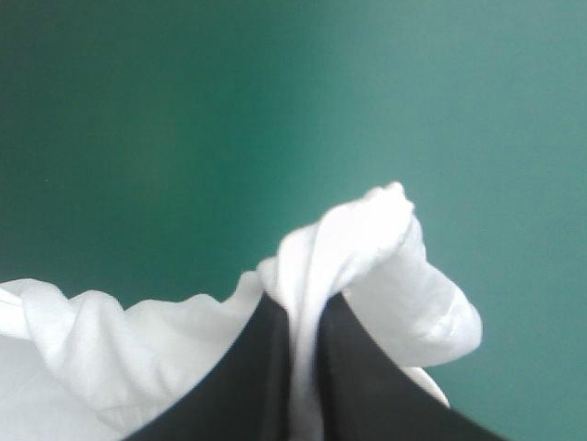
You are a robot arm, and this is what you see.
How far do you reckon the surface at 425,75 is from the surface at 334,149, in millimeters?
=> ~98 mm
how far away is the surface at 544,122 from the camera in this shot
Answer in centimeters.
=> ~34.1 cm
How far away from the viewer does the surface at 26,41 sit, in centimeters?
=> ~45.3 cm
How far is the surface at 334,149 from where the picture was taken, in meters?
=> ~0.360 m
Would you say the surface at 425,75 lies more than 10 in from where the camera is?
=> yep
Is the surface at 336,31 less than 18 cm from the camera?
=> nope
